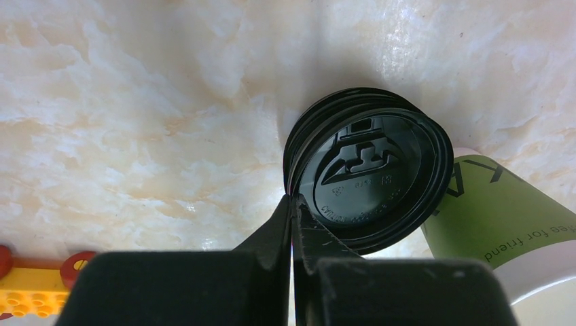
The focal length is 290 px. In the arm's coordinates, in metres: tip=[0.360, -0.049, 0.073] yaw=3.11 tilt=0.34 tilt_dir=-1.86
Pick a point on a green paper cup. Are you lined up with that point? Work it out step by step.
Green paper cup: at (496, 223)
Where the gripper would land: (285, 148)
Error right in the picture ≈ 0.101 m
Error up in the picture ≈ -0.008 m
Picture right, in the arm's axes = (cos(yaw), sin(yaw)) = (cos(3.11), sin(3.11)) = (-1.000, 0.032)
Picture up, in the arm's axes = (-sin(yaw), cos(yaw)) = (-0.032, -1.000)
Move = error right * picture right + error up * picture up = 0.101 * (-1.000, 0.032) + (-0.008) * (-0.032, -1.000) = (-0.101, 0.011) m
New position = tip + move = (0.360, -0.049) + (-0.101, 0.011) = (0.259, -0.038) m
Length of the move = sqrt((-0.101)^2 + 0.011^2) = 0.102 m
Lined up (within 0.02 m)? 0.102 >= 0.02, so no
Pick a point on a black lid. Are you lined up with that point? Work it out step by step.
Black lid: at (369, 155)
Where the gripper would land: (285, 148)
Error right in the picture ≈ 0.044 m
Error up in the picture ≈ 0.014 m, after correcting for the viewing angle (in raw pixels, the point is below the landing spot)
Picture right, in the arm's axes = (cos(yaw), sin(yaw)) = (cos(3.11), sin(3.11)) = (-1.000, 0.032)
Picture up, in the arm's axes = (-sin(yaw), cos(yaw)) = (-0.032, -1.000)
Move = error right * picture right + error up * picture up = 0.044 * (-1.000, 0.032) + 0.014 * (-0.032, -1.000) = (-0.044, -0.013) m
New position = tip + move = (0.360, -0.049) + (-0.044, -0.013) = (0.316, -0.062) m
Length of the move = sqrt((-0.044)^2 + (-0.013)^2) = 0.046 m
Lined up (within 0.02 m)? 0.046 >= 0.02, so no
